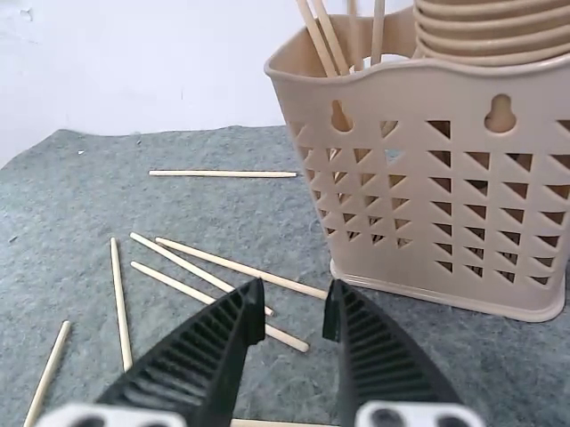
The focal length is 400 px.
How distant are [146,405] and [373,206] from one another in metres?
0.164

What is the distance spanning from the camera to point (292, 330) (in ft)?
0.886

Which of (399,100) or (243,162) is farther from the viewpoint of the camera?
(243,162)

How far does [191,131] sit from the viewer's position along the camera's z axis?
0.556 metres

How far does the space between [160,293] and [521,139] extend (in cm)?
28.0

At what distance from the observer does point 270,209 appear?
1.230 ft

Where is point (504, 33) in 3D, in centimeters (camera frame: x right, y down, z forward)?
(7.2, -6.2, 13.7)

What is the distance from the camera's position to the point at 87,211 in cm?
46.8

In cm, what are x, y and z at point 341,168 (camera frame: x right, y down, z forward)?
(2.5, -2.4, 20.9)

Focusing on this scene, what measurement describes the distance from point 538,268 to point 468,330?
57mm

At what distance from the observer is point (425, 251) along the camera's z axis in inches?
9.05

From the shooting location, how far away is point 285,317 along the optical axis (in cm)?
28.0

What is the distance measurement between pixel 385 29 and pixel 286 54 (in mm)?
58

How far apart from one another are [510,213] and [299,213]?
7.75 inches

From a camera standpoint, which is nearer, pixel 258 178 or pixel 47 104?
pixel 258 178

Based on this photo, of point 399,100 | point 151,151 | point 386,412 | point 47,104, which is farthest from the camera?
point 47,104

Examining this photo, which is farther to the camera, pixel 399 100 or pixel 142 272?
pixel 142 272

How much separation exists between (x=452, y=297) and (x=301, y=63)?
6.51 inches

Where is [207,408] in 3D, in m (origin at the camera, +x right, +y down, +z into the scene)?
(-0.017, 0.038, 0.078)

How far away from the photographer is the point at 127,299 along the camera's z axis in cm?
33.7

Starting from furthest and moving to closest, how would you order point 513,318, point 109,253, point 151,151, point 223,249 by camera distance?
point 151,151 → point 109,253 → point 223,249 → point 513,318

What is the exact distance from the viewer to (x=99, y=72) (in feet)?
1.845

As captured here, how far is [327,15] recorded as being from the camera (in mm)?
219
